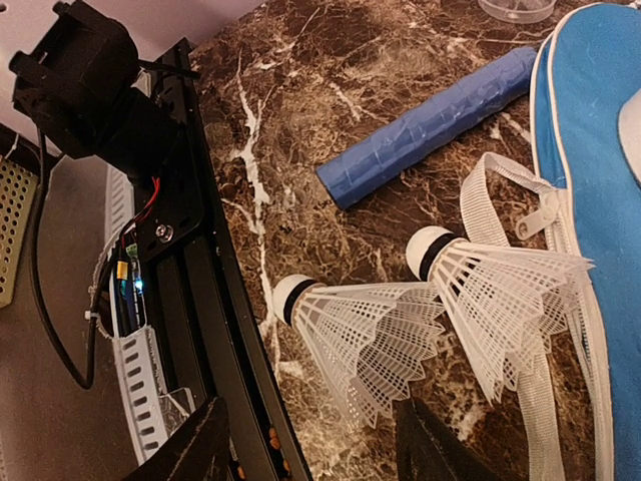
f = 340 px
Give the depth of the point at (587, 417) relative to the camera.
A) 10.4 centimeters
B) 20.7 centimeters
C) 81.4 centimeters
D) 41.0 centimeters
A) 10.4 centimeters
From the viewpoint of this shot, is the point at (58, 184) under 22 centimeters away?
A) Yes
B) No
B) No
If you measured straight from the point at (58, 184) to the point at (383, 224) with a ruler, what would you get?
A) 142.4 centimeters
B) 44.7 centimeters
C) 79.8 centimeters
B) 44.7 centimeters
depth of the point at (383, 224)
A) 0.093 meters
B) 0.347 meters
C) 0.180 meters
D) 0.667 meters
C) 0.180 meters
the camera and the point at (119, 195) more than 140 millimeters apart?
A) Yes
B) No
A) Yes
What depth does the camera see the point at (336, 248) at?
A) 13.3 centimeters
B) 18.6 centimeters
B) 18.6 centimeters
